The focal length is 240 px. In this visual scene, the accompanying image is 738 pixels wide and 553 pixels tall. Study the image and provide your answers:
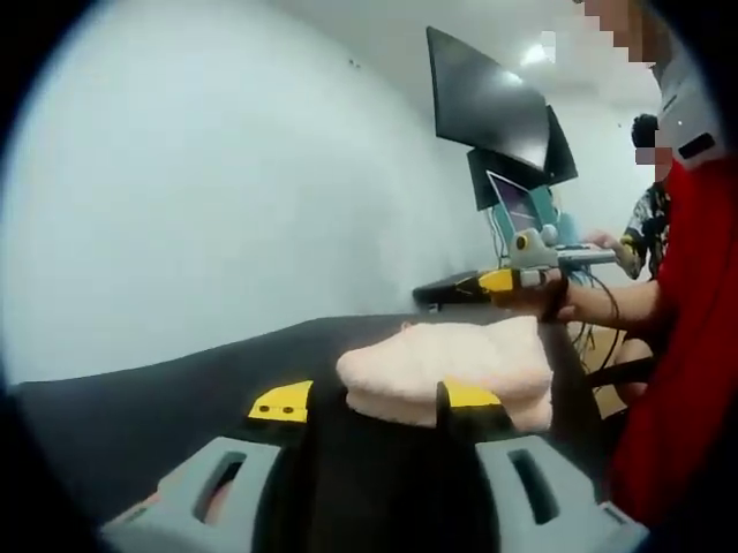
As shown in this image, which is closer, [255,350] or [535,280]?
[535,280]

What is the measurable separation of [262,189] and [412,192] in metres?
1.030

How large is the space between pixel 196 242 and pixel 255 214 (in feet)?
0.690

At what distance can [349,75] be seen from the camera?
3.778 feet

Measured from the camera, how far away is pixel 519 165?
2.413 ft

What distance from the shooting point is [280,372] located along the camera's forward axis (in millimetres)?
322

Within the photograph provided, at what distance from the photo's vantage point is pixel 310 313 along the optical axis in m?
0.797

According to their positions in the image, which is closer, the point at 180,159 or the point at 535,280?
the point at 535,280

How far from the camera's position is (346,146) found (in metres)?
1.042

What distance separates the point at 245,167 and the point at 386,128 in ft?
3.536

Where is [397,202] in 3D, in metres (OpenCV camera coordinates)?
(0.122, -0.415, 1.327)

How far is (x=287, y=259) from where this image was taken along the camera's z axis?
746 millimetres

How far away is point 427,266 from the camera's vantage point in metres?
1.517

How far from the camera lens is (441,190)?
1.904 m

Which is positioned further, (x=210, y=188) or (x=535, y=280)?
(x=210, y=188)

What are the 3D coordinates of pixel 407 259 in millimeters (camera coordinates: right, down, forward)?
(177, -89, 1339)

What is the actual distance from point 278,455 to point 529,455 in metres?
0.073

